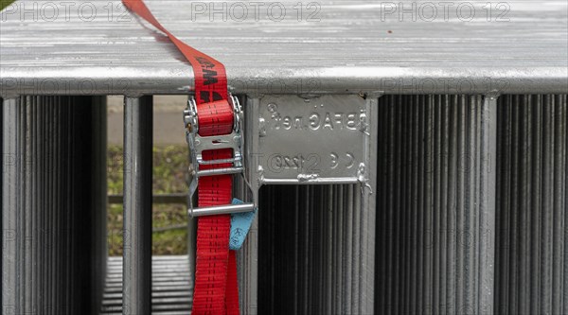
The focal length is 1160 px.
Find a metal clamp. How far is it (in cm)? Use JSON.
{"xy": [214, 144], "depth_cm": 117.8}
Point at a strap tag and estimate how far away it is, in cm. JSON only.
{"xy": [239, 226], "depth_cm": 119.7}
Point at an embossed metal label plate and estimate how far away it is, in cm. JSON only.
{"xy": [311, 137], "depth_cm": 119.7}
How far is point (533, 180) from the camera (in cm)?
135.3
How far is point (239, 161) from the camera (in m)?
1.19
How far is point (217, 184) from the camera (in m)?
1.20
